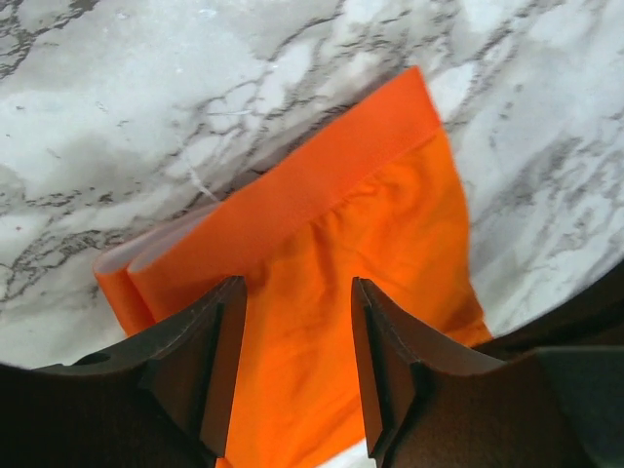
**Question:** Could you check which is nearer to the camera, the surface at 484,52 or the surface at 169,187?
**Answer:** surface at 169,187

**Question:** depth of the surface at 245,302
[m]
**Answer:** 0.144

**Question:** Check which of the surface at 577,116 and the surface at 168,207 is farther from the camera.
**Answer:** surface at 577,116

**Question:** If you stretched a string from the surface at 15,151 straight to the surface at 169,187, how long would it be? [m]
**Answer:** 0.048

